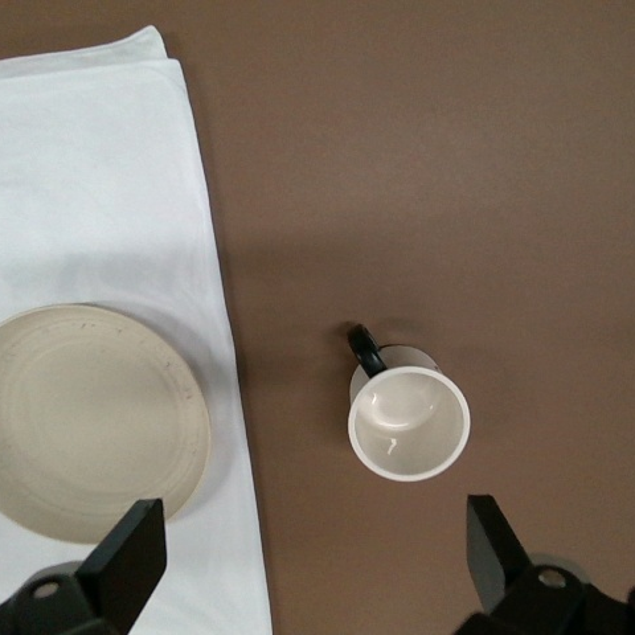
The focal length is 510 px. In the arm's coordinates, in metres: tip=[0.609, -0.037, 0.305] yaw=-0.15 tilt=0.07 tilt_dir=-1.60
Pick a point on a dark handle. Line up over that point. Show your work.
Dark handle: at (363, 343)
Where the gripper would land: (331, 322)
Error right in the image ≈ 0.026 m
Error up in the image ≈ -0.009 m
Image right, in the arm's axes = (cos(yaw), sin(yaw)) = (cos(-0.15), sin(-0.15)) = (0.989, -0.149)
Image up, in the arm's axes = (-sin(yaw), cos(yaw)) = (0.149, 0.989)
Move = error right · image right + error up · image up = 0.026 · (0.989, -0.149) + (-0.009) · (0.149, 0.989) = (0.024, -0.013) m
Goal = tip + move = (0.609, -0.037) + (0.024, -0.013) = (0.633, -0.050) m
Distance to move = √(0.024² + (-0.013)²) = 0.027 m
Lined up before the move (within 0.02 m)? 0.027 ≥ 0.02, so no
